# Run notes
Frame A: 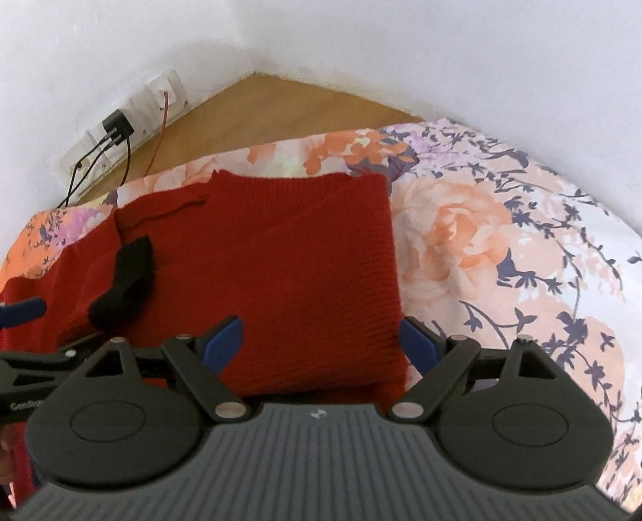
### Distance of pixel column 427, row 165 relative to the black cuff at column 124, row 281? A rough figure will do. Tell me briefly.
About 29 centimeters.

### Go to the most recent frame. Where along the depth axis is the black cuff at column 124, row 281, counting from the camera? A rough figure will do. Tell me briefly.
I'd say 21 centimeters.

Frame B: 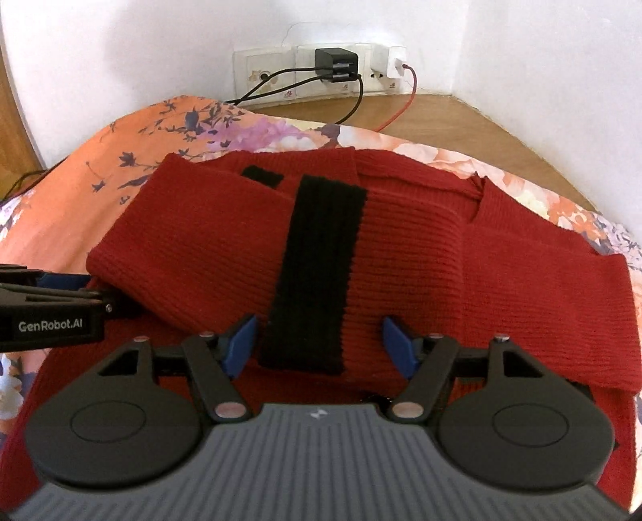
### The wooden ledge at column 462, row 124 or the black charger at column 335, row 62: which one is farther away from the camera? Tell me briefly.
The wooden ledge is the more distant one.

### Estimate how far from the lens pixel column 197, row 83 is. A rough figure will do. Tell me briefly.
The camera is 34 centimeters from pixel column 197, row 83.

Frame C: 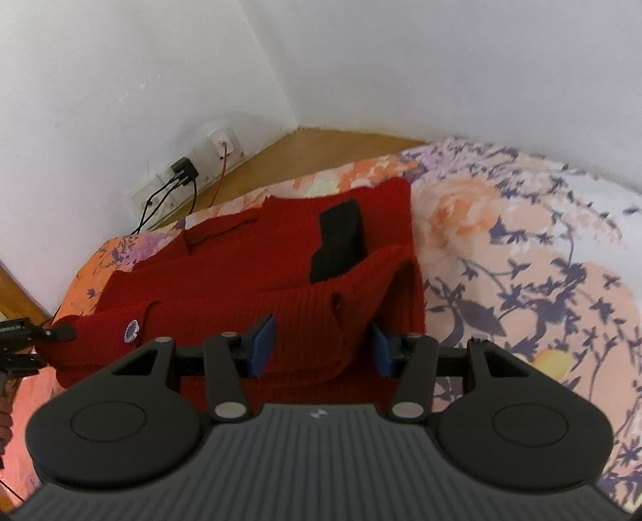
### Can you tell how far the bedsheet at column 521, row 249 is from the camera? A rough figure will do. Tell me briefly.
Estimated at 20 centimeters.

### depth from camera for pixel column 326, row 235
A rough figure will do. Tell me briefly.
Maybe 26 centimeters.

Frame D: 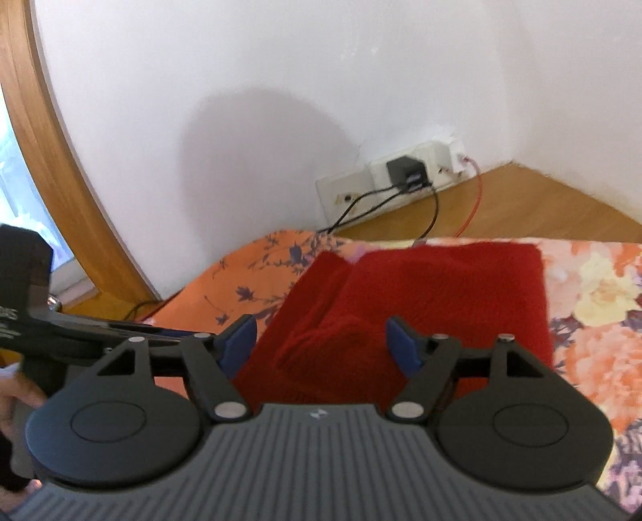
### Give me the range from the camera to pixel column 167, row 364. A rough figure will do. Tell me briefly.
Maybe 8 centimeters.

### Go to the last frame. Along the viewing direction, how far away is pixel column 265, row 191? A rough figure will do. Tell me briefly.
45 centimeters from the camera.

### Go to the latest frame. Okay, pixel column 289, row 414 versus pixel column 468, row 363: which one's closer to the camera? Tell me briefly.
Pixel column 289, row 414, it seems.

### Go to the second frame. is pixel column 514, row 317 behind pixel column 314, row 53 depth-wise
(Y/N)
N.

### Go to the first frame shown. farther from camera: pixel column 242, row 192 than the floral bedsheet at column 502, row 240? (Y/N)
Y.

